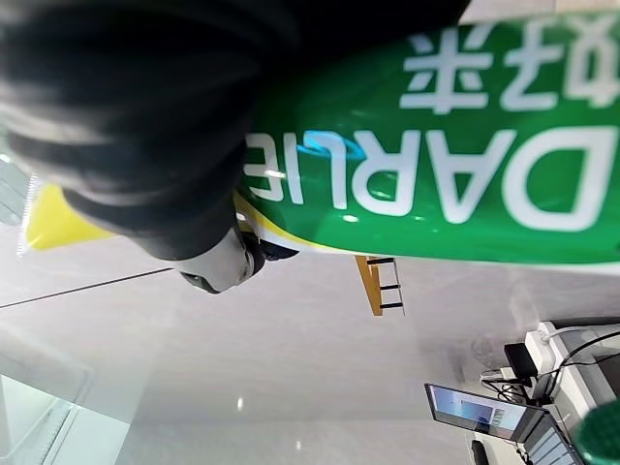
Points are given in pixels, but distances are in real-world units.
Prompt: Distance between the spot at pixel <250, 189> and the spot at pixel <553, 172> please
No need to be exact.
Response: 3 in

Prompt: What's the depth of the spot at pixel <16, 29> in this frame? No need to be exact.
Response: 2 in

Prompt: Looking at this photo, what's the depth of the spot at pixel <553, 172>? No need to be exact.
Response: 3 in

Prompt: Please report the distance between the lens and the spot at pixel <250, 189>. No need to be exact.
Response: 4 in

Prompt: Depth to the spot at pixel <481, 145>, please. No need to be exact.
Response: 3 in

Prompt: the depth at the spot at pixel <303, 97>? No need to be exact.
Response: 3 in

